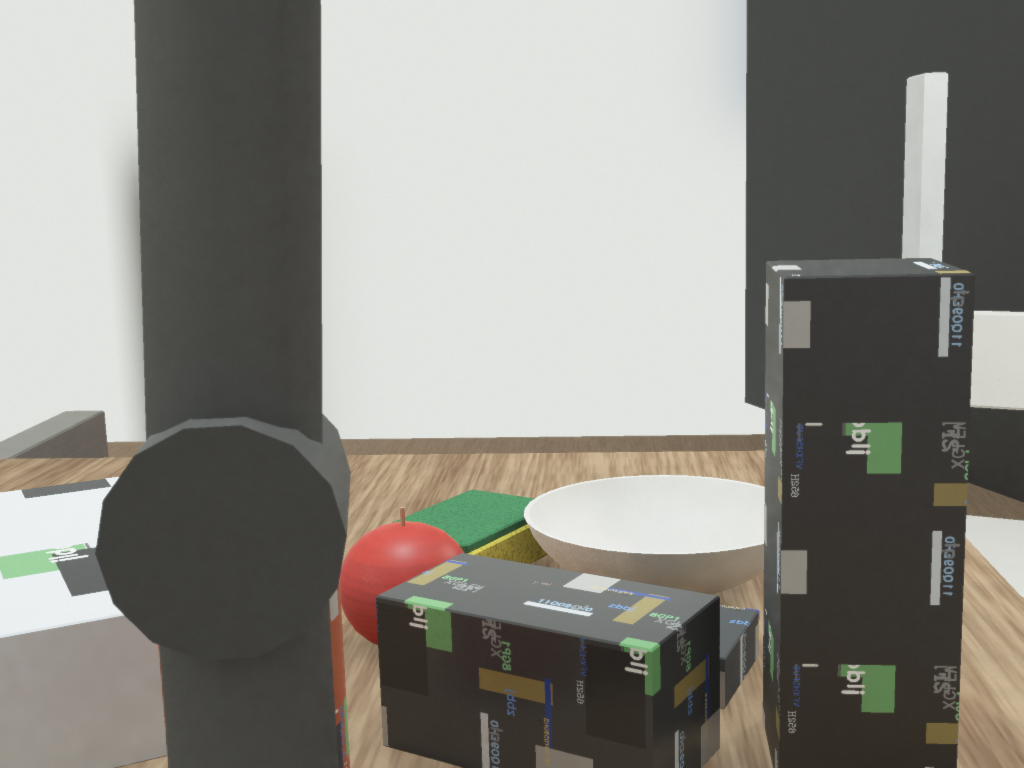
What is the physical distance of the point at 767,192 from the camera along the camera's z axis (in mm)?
5453

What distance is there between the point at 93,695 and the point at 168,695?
21.2 cm

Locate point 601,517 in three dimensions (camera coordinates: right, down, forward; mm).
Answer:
(59, 88, 820)

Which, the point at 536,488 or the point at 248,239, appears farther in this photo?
the point at 536,488

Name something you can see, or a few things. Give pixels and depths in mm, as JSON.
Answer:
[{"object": "bowl", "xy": [655, 528], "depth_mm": 821}]

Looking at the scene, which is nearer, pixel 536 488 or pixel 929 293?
pixel 929 293

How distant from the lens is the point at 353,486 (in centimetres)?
100.3

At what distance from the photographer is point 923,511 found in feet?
1.554

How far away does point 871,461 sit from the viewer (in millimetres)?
472

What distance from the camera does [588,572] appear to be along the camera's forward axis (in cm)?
70.6

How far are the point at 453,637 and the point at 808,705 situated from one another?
147 mm

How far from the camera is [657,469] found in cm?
102.9

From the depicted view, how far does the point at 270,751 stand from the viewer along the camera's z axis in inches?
13.31

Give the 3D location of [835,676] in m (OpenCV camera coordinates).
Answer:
(0.127, 0.115, 0.489)

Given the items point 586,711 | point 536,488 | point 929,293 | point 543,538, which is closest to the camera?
point 929,293

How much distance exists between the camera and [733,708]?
0.582 m

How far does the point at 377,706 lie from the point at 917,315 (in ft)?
1.019

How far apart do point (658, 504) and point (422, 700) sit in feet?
1.080
